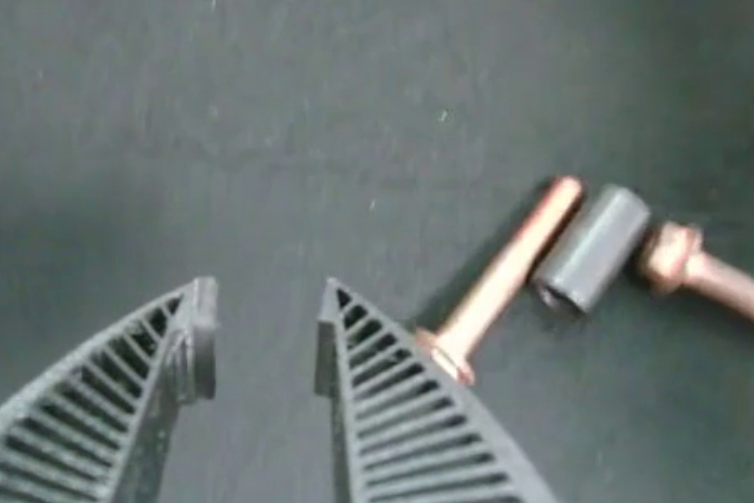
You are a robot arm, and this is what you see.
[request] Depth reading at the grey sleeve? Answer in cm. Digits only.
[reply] 20.4
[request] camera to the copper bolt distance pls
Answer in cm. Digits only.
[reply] 20.9
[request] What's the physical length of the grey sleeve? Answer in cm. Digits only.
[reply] 3.6
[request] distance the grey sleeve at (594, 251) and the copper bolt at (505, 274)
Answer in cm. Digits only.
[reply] 2.4
